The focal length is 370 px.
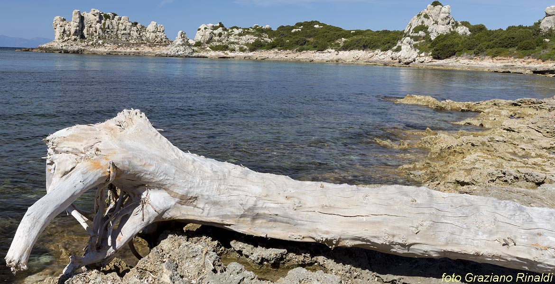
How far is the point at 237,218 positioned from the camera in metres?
4.75

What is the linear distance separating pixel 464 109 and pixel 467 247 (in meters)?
20.5

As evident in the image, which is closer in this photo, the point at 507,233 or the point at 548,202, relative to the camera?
the point at 507,233

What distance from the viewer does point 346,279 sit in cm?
452

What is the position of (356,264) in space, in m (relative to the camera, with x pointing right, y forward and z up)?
(1.02, 4.75, -1.57)

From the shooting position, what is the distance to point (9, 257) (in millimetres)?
3336

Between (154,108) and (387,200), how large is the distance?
17.4 metres

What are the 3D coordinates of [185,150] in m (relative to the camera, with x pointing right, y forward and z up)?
(-2.96, 11.98, -0.27)

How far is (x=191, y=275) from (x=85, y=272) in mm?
1112

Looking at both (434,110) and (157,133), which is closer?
(157,133)

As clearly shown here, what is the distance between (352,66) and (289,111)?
62.4 meters

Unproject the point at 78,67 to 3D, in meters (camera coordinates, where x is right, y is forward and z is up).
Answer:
(-26.43, 49.19, 9.90)

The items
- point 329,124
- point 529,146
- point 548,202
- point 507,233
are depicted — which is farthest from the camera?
point 329,124

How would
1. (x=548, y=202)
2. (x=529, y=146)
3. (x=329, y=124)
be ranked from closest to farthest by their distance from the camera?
1. (x=548, y=202)
2. (x=529, y=146)
3. (x=329, y=124)

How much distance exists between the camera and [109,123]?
4676 mm

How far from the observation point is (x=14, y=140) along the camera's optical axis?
1194 cm

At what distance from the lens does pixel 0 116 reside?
50.4 ft

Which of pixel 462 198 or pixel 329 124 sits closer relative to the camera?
pixel 462 198

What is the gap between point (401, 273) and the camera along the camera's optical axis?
4660 mm

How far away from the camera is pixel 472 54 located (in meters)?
79.6

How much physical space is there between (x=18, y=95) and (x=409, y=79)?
42.3 m

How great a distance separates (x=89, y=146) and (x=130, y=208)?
91 centimetres

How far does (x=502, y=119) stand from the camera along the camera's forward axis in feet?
58.7
